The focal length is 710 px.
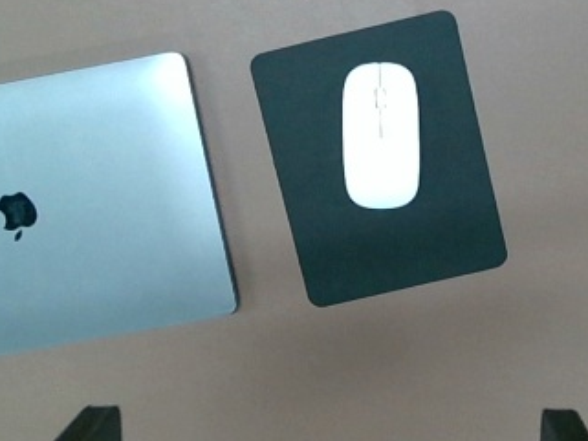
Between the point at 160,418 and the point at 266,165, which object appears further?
the point at 160,418

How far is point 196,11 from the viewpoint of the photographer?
1.806 feet

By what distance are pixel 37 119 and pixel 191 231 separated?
148 mm

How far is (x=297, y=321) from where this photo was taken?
0.594m

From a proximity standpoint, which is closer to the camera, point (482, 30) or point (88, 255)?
point (482, 30)

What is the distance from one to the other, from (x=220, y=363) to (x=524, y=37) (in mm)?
360

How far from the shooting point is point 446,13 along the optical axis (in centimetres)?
52.7

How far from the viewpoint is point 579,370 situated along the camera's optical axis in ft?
1.885

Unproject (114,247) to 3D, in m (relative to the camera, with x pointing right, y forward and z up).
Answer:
(-0.141, 0.588, -0.021)

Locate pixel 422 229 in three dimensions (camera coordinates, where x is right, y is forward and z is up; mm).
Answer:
(103, 565, -7)

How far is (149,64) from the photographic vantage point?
0.555m

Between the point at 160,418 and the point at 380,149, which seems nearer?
the point at 380,149

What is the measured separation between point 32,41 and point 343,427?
15.77 inches

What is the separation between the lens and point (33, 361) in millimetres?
627

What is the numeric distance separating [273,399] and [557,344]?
0.784 feet

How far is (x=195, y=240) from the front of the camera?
0.579 metres

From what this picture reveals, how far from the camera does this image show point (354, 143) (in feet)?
1.825

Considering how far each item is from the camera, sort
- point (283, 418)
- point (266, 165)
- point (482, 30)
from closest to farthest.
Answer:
point (482, 30) < point (266, 165) < point (283, 418)

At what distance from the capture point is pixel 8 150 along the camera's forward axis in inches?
22.91

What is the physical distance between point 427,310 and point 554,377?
0.394ft

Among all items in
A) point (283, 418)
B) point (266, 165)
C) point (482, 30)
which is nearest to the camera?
point (482, 30)

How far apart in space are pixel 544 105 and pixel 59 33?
1.260 feet

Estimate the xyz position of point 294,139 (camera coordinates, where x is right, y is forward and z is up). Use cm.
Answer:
(0.1, 56.2, 6.4)
